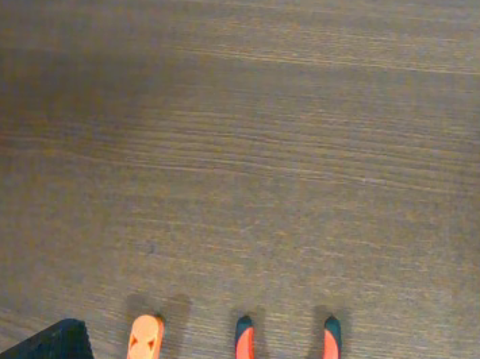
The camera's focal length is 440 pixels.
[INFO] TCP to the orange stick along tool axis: 15.8 centimeters
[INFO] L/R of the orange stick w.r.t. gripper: left
